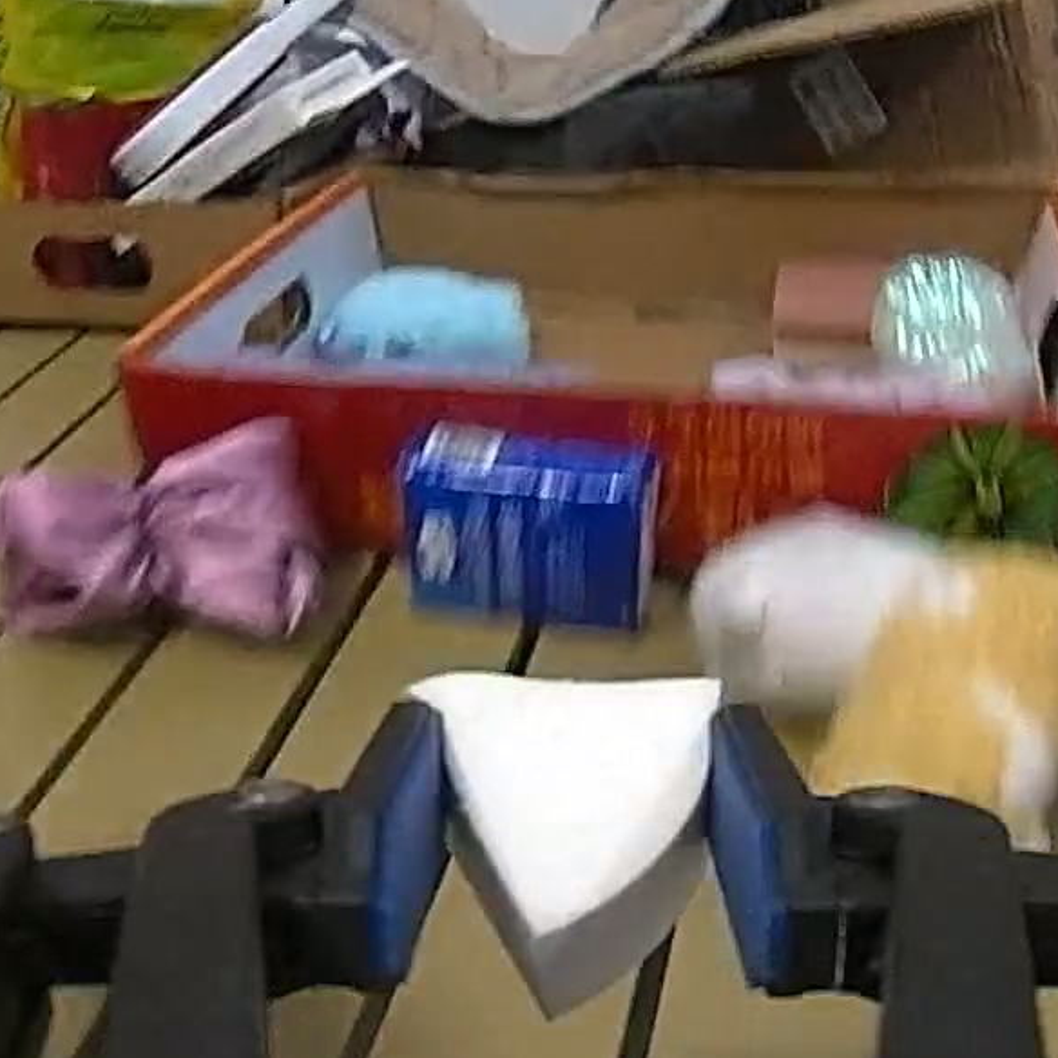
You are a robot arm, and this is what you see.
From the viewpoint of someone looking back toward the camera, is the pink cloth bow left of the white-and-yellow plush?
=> no
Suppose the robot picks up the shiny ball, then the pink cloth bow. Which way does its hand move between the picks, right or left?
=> left
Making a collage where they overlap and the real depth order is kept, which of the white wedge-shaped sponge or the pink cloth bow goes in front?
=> the white wedge-shaped sponge
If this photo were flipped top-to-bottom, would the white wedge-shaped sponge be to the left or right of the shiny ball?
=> left
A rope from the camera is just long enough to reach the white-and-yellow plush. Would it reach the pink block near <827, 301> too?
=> no
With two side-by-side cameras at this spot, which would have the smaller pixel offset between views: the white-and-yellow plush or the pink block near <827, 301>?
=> the pink block
